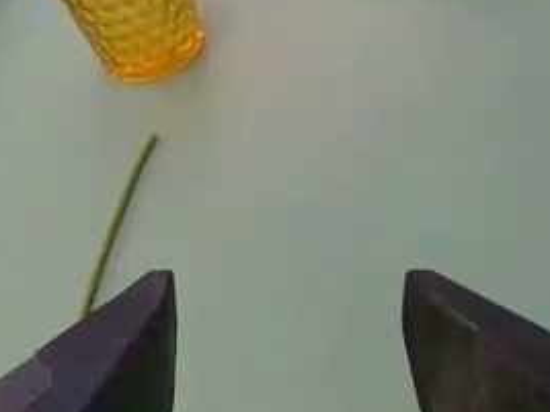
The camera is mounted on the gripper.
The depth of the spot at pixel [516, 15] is 0.34 m.
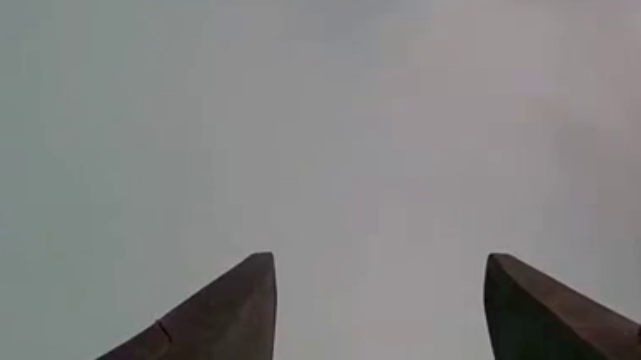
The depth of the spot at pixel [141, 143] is 0.33 m.
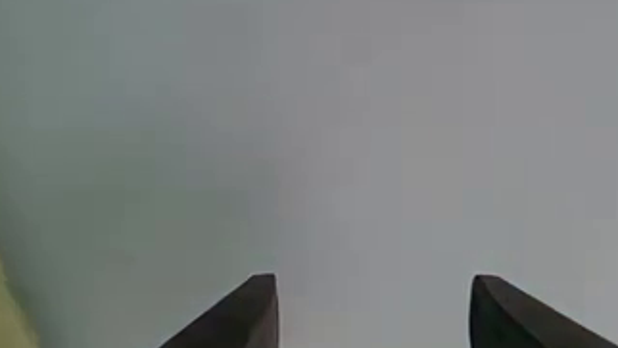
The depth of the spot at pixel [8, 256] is 0.15 m.
